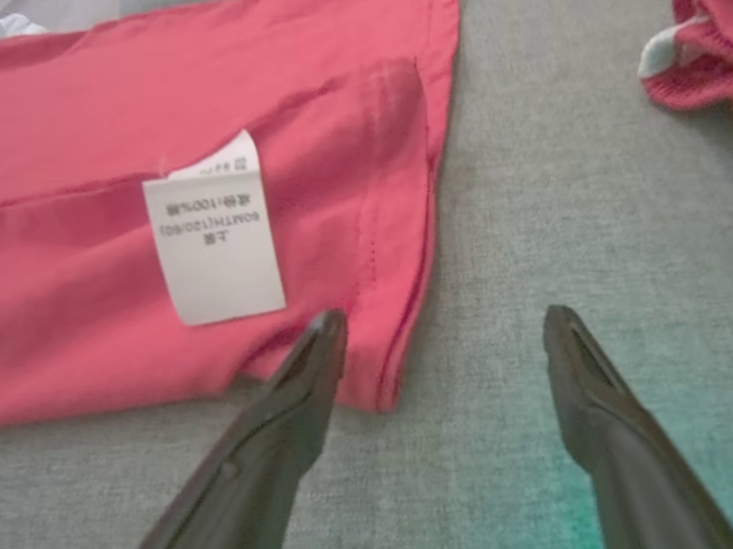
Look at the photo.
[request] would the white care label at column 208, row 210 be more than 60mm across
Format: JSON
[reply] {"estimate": false}
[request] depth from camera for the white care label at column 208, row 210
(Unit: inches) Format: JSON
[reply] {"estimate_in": 4.5}
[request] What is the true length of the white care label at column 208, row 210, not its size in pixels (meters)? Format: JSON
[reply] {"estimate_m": 0.038}
